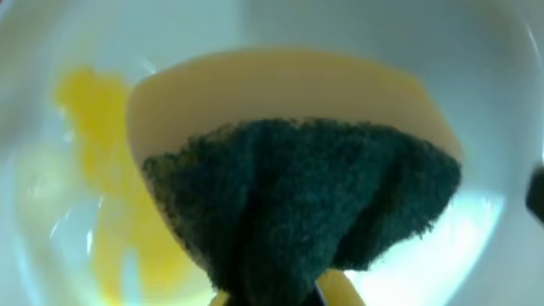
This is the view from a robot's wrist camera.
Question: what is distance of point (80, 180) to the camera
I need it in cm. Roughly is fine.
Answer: 12 centimeters or so.

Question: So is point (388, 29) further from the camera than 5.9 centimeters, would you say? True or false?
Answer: True

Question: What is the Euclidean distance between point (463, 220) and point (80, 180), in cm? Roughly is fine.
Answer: The distance is about 13 centimeters.

